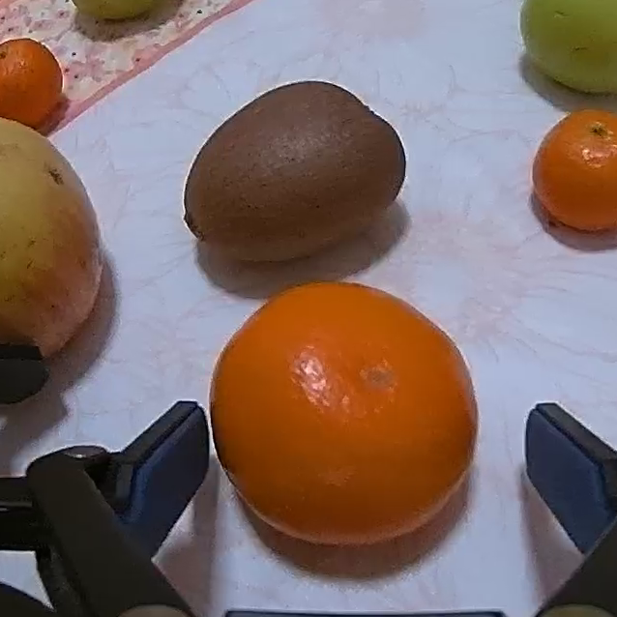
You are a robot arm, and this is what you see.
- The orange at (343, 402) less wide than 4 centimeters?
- no
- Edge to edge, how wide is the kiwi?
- approx. 6.3 centimeters
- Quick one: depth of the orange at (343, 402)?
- approx. 13.7 centimeters
